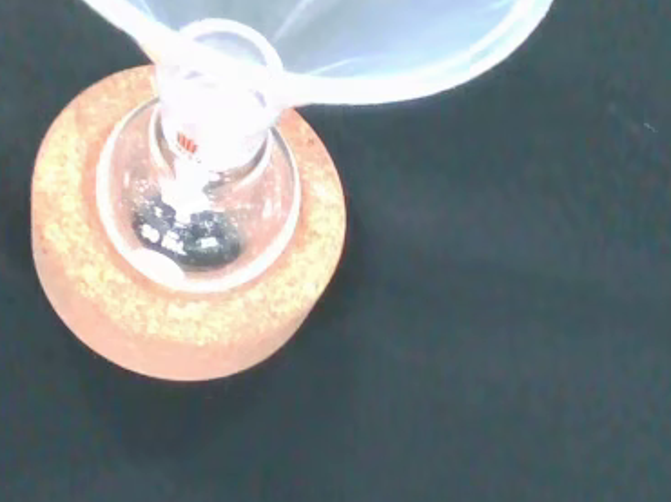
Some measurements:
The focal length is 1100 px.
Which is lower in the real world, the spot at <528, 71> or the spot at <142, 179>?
the spot at <528, 71>
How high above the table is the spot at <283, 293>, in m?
0.031 m
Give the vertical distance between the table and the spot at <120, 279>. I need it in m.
0.030 m
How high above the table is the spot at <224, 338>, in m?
0.029 m
